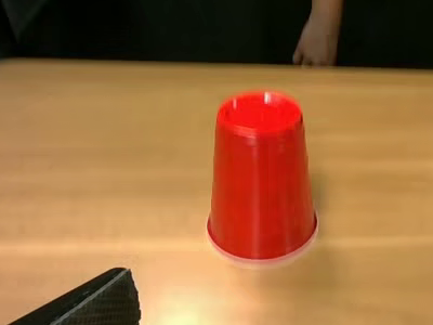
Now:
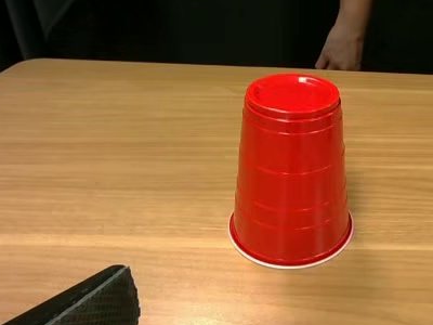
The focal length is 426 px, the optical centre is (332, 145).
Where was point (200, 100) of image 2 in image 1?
[175, 102]
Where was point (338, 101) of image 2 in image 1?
[300, 118]
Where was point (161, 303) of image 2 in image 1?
[149, 301]
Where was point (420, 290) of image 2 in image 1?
[375, 280]
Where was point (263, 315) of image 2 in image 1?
[239, 307]
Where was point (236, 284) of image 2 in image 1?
[215, 280]
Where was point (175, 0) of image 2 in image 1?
[146, 0]
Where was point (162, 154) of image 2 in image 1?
[142, 159]
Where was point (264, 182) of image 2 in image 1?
[237, 192]
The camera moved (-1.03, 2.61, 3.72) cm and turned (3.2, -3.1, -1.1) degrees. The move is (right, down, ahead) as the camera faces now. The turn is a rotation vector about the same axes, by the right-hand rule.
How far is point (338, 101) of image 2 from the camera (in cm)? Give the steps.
Same point in image 1: (300, 118)
Lens distortion: small
Corrected for the turn = (300, 118) rotated by (-3.2, 3.1, 1.1) degrees = (323, 141)
Shift in y = 141 - 101 = 40 px
Pixels from centre = 141 - 145 = -4 px
Depth = (focal length · move down - pixels from centre · move ahead) / shift = (426 · 2.61 - (-4) · 3.72) / 40 = (1111.86 - (-14.88)) / 40 = 1126.74 / 40 = 28.2 cm
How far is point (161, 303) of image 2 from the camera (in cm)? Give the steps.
Same point in image 1: (149, 301)
Lens distortion: small
Corrected for the turn = (149, 301) rotated by (-3.2, 3.1, 1.1) degrees = (169, 321)
Shift in y = 321 - 303 = 18 px
Pixels from centre = 321 - 145 = 176 px
Depth = (focal length · move down - pixels from centre · move ahead) / shift = (426 · 2.61 - 176 · 3.72) / 18 = (1111.86 - 654.72) / 18 = 457.14 / 18 = 25.4 cm
